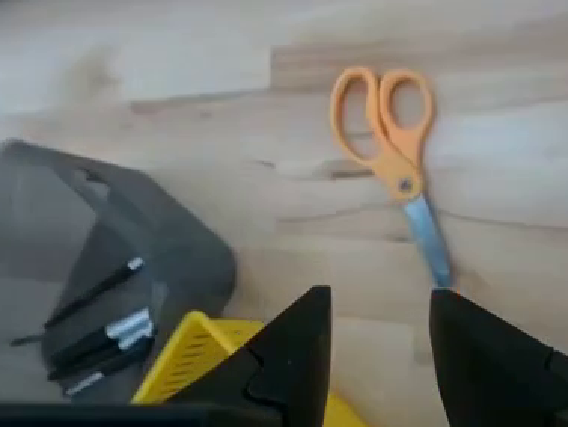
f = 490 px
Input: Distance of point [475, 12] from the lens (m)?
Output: Depth: 0.236 m.
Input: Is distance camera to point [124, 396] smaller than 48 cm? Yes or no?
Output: yes
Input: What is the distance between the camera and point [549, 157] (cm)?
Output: Depth: 21.9 cm.
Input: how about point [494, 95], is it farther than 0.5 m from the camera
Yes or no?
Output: no
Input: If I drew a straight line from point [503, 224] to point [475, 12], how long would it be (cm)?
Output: It comes to 10.6 cm.
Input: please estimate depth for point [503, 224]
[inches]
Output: Maybe 9.0 in.
